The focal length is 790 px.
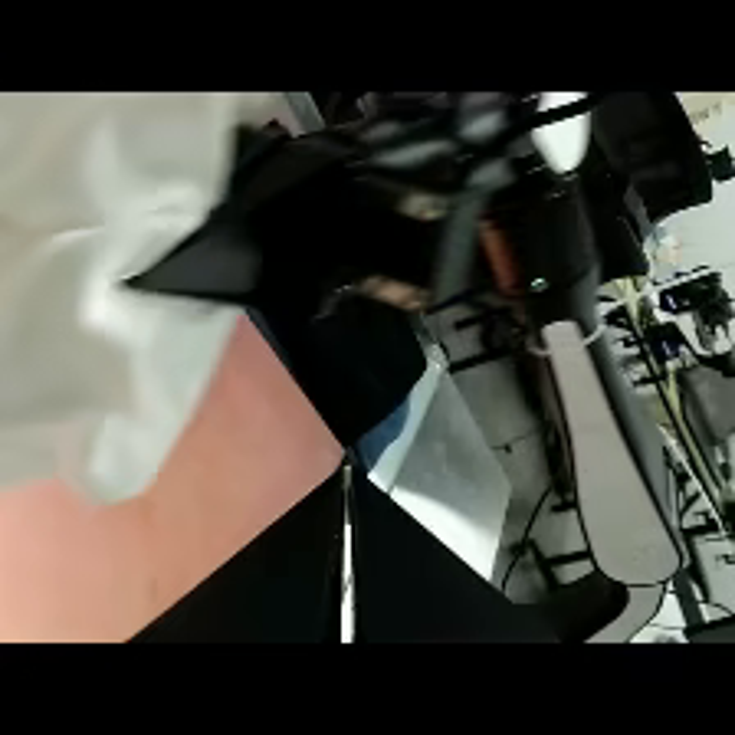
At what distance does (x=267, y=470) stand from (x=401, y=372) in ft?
0.697

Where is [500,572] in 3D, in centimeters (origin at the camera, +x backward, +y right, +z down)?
(-280.9, 56.2, 68.9)

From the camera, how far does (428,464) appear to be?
1047 mm

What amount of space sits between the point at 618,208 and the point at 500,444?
1763 mm

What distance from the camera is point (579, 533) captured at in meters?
3.621

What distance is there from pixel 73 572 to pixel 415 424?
1.869 feet

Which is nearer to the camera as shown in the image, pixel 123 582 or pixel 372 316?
pixel 123 582

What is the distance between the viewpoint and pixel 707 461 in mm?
2850

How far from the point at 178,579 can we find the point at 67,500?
4.80 inches

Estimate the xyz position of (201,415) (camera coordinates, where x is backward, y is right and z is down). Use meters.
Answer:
(-0.707, -0.126, 0.032)

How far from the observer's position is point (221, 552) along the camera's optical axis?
0.688m

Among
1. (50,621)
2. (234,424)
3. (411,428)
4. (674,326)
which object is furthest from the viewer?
(674,326)

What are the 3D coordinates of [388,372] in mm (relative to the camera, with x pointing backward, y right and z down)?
(-880, 52, -8)

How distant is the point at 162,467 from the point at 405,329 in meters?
0.355

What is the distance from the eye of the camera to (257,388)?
78.2 cm

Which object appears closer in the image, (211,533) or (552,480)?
(211,533)

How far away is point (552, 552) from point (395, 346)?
8.653ft

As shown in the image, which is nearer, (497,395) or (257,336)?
(257,336)

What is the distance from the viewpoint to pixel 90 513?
58.1 centimetres

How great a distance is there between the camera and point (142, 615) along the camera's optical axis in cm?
59.7

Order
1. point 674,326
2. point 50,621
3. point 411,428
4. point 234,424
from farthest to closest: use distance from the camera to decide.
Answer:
point 674,326, point 411,428, point 234,424, point 50,621

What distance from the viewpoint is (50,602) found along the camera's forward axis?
53.5 cm

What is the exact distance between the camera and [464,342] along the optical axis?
3.180 metres
